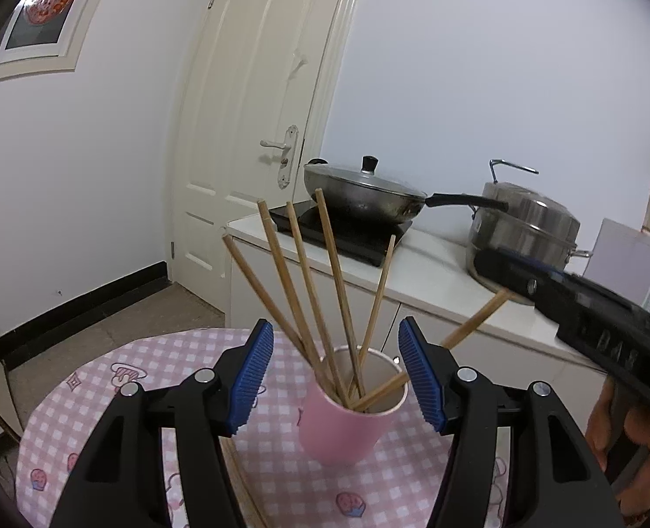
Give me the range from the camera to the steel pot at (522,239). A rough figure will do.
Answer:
Somewhere near 44 centimeters.
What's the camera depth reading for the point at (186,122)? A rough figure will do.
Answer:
I'd say 116 centimeters.
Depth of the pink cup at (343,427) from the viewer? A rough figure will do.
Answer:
About 18 centimeters.
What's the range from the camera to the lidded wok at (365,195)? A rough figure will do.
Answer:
It's about 54 centimeters away.
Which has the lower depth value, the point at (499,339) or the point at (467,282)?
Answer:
That's the point at (499,339).
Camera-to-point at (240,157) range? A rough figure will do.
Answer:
The camera is 108 centimeters from the point at (240,157).
